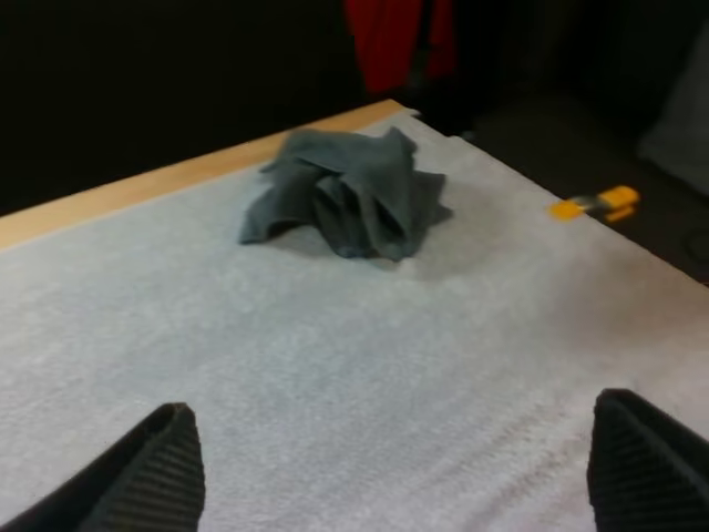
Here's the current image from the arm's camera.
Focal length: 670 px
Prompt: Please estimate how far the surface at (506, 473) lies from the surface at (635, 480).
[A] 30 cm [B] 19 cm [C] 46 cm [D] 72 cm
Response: [C]

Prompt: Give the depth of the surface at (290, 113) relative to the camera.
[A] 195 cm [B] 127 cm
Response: [B]

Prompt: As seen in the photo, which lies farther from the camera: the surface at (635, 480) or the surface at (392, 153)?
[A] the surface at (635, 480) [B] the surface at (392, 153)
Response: [B]

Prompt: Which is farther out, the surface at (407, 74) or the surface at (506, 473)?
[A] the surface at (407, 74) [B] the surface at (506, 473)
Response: [A]

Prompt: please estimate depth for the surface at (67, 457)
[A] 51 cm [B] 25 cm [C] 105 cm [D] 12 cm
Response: [A]

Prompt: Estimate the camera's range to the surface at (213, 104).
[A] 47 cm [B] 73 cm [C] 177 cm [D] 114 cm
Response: [D]

